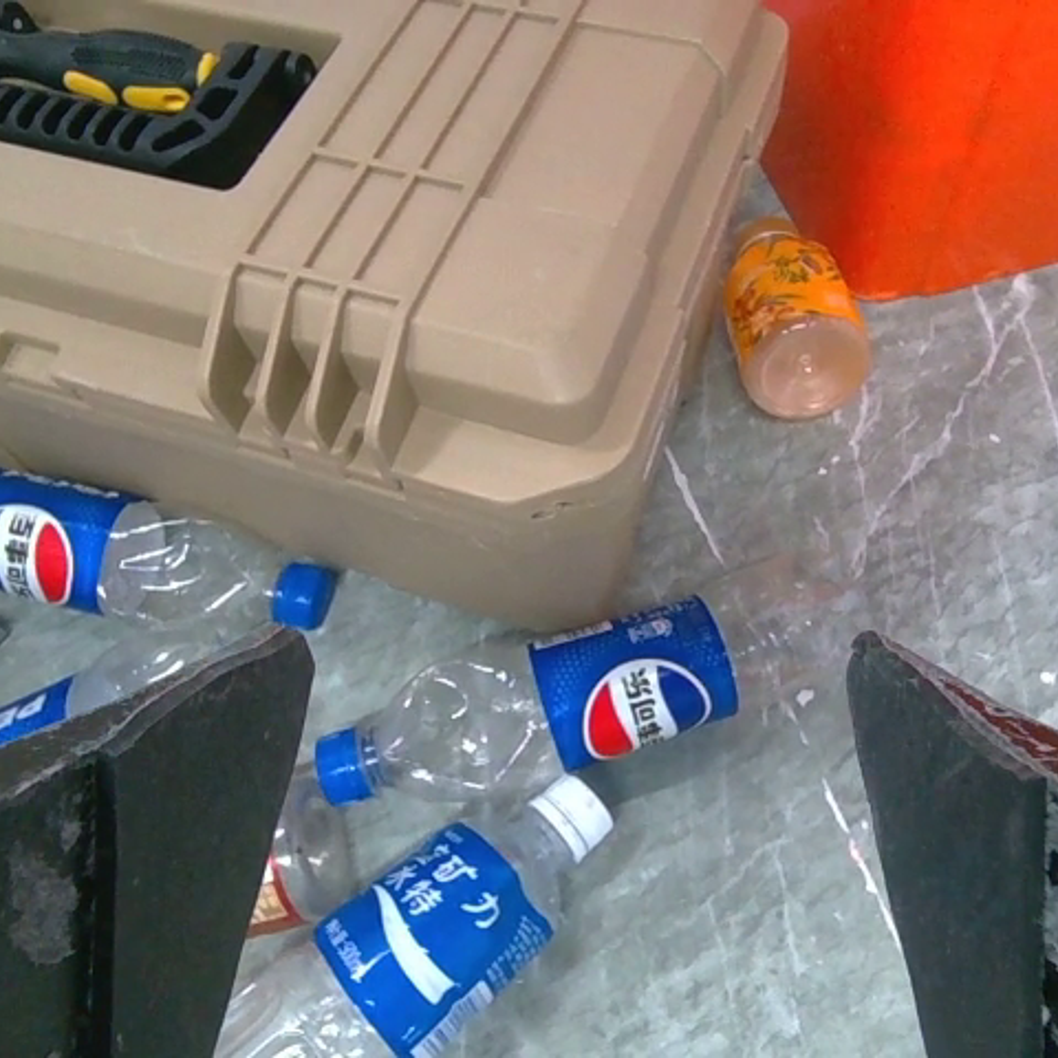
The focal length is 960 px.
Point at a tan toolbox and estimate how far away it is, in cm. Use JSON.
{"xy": [353, 351], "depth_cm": 26.9}
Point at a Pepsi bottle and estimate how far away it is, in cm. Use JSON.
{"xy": [76, 545], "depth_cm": 41.7}
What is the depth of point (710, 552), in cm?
47.1
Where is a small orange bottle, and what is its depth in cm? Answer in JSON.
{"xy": [794, 325], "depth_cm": 44.4}
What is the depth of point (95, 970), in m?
0.09
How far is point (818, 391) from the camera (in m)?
0.47
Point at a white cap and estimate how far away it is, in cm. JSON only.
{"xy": [567, 805], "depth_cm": 38.1}
